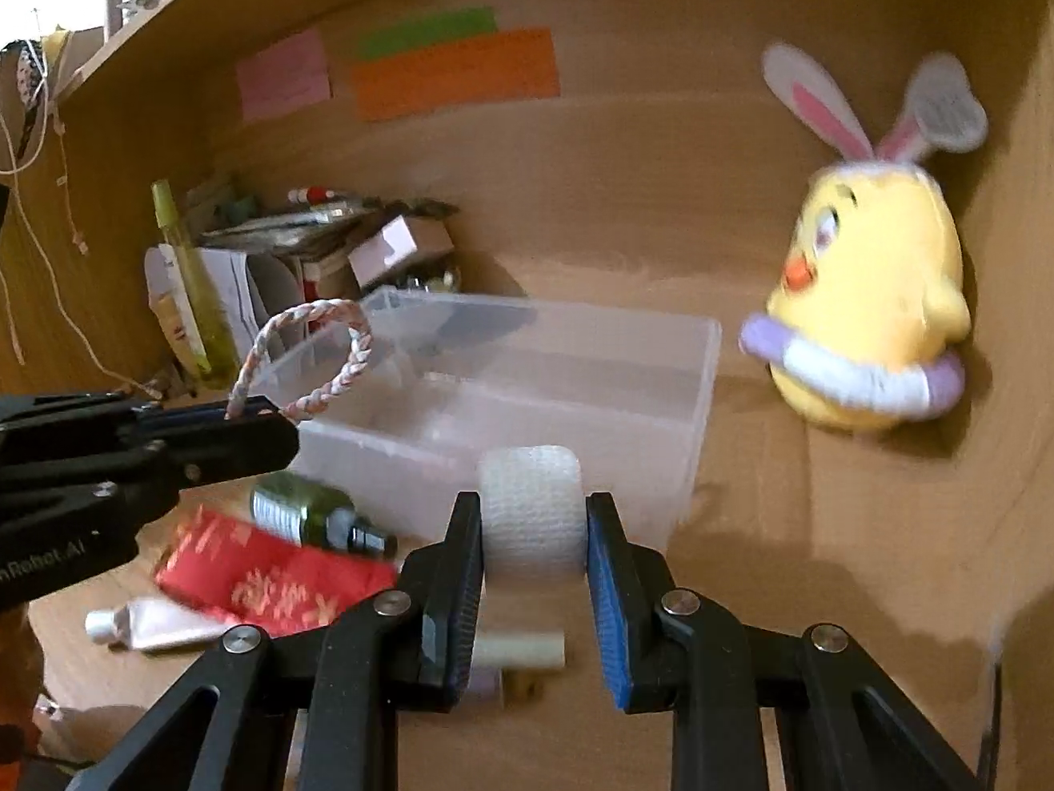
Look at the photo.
1. Tell me the coordinates of the dark green bottle in the camera's frame of reference, where the axes are x right, y down, z forward, in inches.
(-5.0, 2.5, 9.4)
2. Where would the red packet be in the camera's coordinate system (x right, y down, z forward)? Give x, y, z in inches.
(-6.0, 3.6, 8.1)
3. With axes x right, y down, z forward, give the vector in inches that goes from the camera to the white gauze tape roll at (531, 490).
(0.0, 0.9, 4.4)
